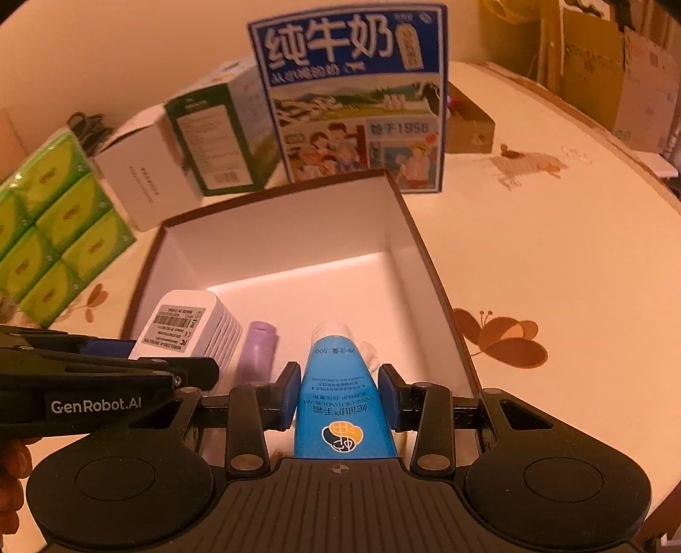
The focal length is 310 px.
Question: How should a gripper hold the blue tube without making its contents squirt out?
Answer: Grip it gently, without squeezing hard.

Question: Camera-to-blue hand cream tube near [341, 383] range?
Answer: 120 mm from the camera.

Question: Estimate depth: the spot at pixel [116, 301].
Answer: Around 405 mm.

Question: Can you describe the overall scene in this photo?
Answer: A black gripper is reaching over an open box with a white interior, which holds a blue tube, a purple item and a white item with a label. The box sits on a light tabletop decorated with brown floral designs. Green packs, cartons and a blue panel with Chinese writing stand behind and beside it.

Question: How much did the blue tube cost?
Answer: Can't tell from the photo.

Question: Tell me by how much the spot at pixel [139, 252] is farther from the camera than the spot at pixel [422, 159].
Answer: I'd say 68 mm.

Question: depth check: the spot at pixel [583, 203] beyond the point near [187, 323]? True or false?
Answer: true

